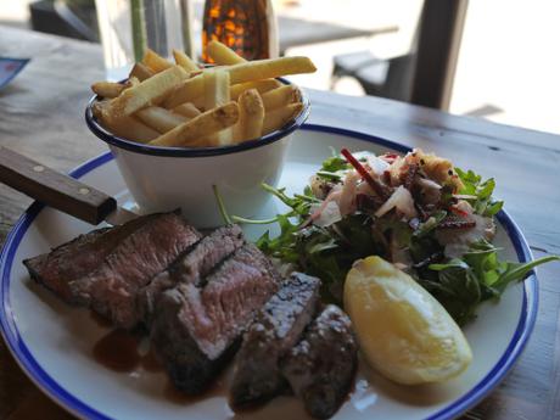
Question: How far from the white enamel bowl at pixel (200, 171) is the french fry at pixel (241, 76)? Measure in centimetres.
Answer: Around 6 cm.

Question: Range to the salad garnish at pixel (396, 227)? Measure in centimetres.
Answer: 44 cm from the camera.

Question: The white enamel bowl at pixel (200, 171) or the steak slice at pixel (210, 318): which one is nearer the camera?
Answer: It's the steak slice.

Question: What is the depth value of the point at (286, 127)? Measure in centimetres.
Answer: Roughly 46 cm.

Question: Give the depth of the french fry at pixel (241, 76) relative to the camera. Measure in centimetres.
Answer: 47 cm.

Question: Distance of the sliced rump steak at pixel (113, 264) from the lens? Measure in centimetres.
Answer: Roughly 41 cm.

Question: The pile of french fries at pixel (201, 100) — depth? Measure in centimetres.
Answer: Depth: 47 cm.

